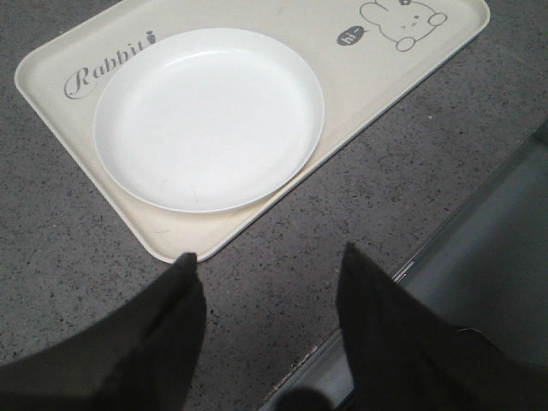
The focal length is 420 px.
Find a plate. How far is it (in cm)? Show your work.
Position in the image: (211, 115)
Endpoints: (93, 128), (324, 113)
Size in pixels = √((324 − 93)² + (128 − 113)²) = 231 px
Actual size ≈ 18.3 cm
Depth = focal length × actual size / size in pixels = 420 × 18.3 / 231 = 33.3 cm
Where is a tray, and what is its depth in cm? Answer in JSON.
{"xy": [50, 82], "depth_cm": 38.2}
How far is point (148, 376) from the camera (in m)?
0.077
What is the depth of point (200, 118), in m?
0.353
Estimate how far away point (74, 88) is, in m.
0.378
